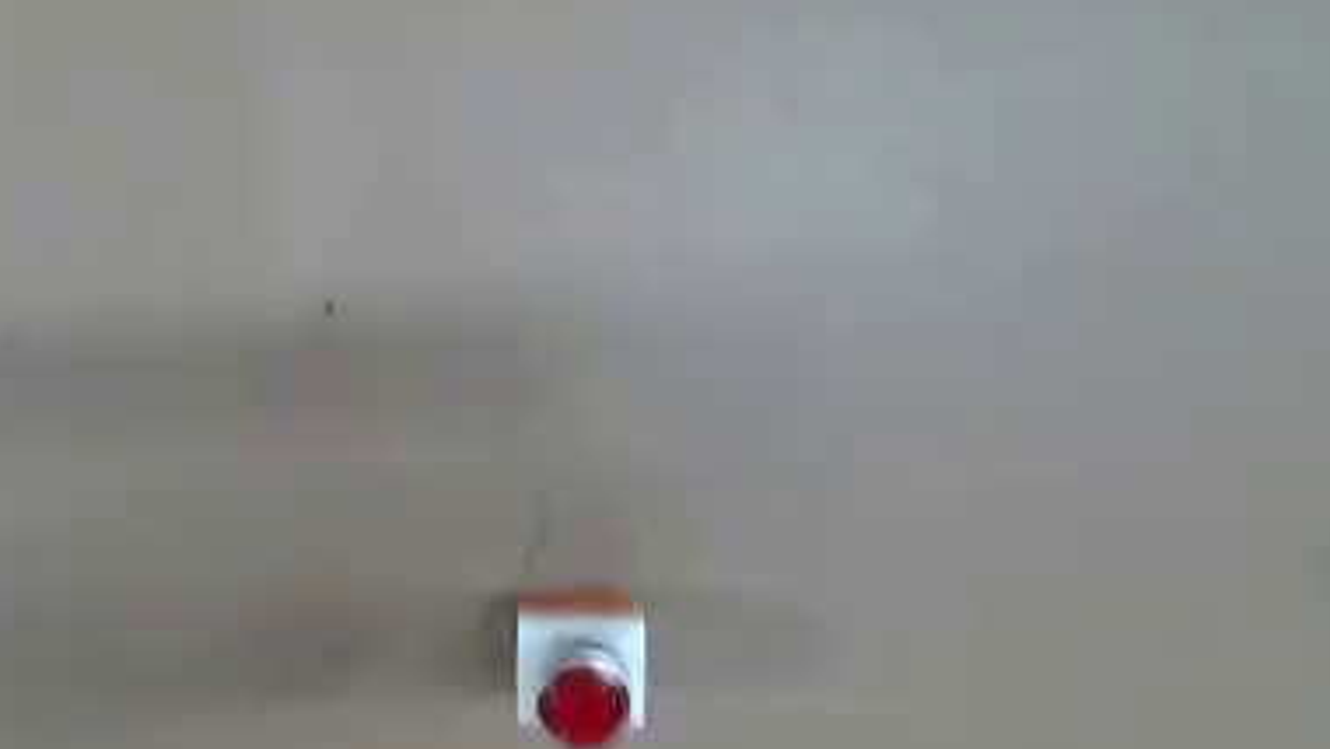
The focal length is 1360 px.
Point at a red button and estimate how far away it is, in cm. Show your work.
Location: (582, 705)
Endpoints: (554, 677), (614, 736)
Apparent size = √((614 − 554)² + (736 − 677)²) = 84 px
Physical size ≈ 2.2 cm
Depth = focal length × physical size / apparent size = 1360 × 2.2 / 84 = 35.6 cm
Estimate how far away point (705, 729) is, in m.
0.432
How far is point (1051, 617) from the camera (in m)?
0.425
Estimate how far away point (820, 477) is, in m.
0.423
